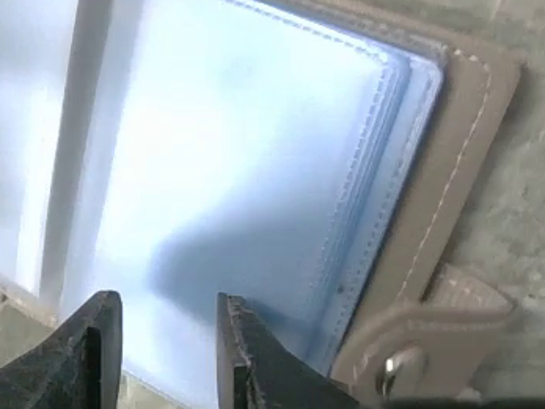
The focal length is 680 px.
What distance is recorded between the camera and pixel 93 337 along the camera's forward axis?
114 millimetres

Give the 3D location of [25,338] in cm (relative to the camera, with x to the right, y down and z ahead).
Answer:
(-7.3, 4.0, 19.4)

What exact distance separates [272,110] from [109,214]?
5.1 cm

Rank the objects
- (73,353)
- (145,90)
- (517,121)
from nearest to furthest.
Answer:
(73,353)
(517,121)
(145,90)

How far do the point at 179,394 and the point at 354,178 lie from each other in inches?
2.98

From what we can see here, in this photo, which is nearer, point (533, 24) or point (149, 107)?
point (533, 24)

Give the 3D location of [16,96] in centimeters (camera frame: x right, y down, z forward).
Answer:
(-6.4, -2.7, 16.5)

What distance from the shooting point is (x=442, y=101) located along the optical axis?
5.07 inches

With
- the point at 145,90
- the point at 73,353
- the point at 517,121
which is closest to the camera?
the point at 73,353

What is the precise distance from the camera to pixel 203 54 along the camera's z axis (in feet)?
0.464

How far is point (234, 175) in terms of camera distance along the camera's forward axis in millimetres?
145

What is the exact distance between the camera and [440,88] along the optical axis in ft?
0.420

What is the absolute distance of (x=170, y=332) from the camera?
0.165 metres

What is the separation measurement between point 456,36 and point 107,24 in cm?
7.3

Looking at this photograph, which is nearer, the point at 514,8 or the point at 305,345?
the point at 514,8

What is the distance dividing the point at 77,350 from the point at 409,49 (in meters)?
0.078

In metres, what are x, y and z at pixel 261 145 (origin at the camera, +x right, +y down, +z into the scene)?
(-0.003, -0.012, 0.141)

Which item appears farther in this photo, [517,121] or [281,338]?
[281,338]

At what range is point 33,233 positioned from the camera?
0.574ft

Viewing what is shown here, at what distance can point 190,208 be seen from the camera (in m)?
0.152

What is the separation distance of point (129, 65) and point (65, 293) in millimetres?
65

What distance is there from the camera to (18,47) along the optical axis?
160 millimetres

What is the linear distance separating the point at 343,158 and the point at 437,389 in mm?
51
